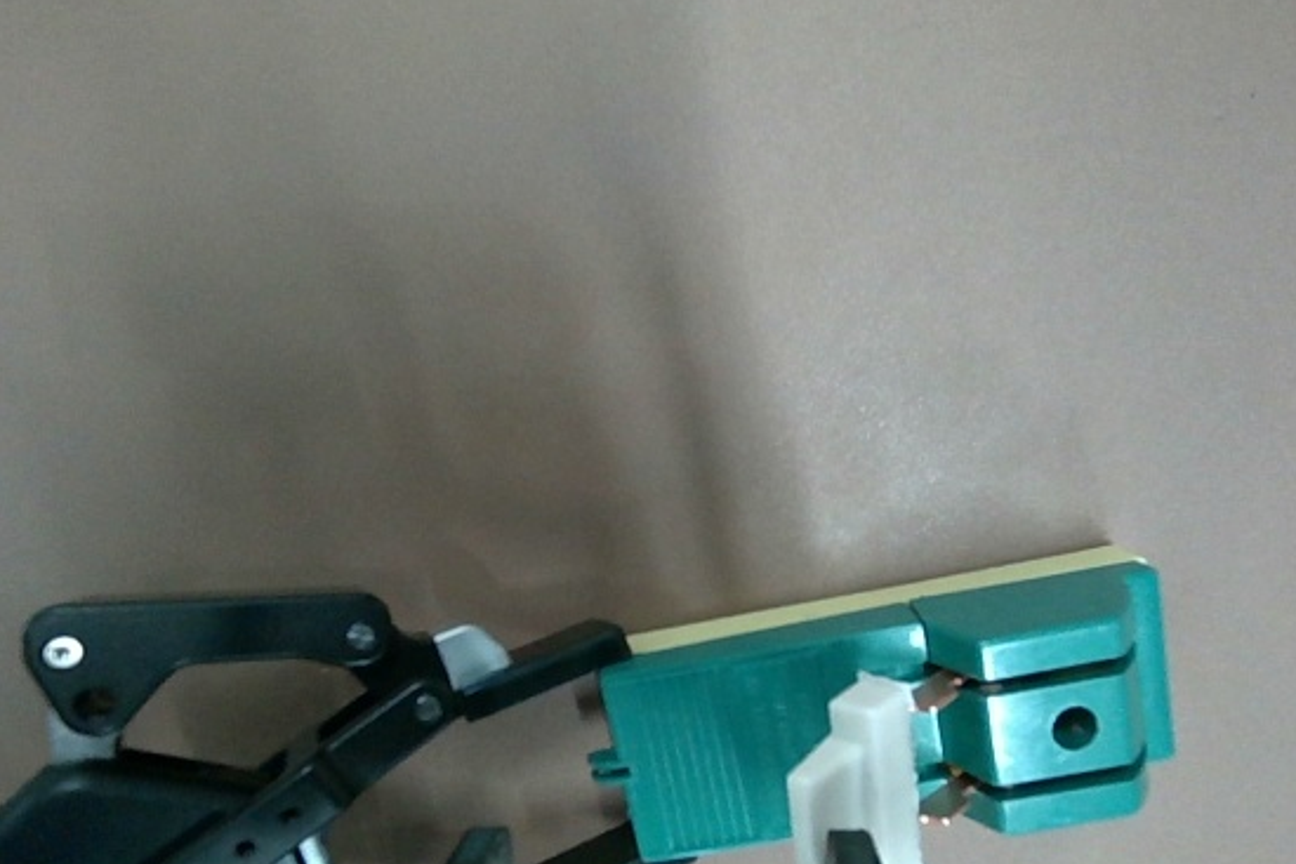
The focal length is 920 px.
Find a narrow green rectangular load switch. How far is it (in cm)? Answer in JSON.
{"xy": [1045, 660], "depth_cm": 17.1}
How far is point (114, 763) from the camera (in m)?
0.164
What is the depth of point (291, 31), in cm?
19.4
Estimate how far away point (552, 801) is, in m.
0.224
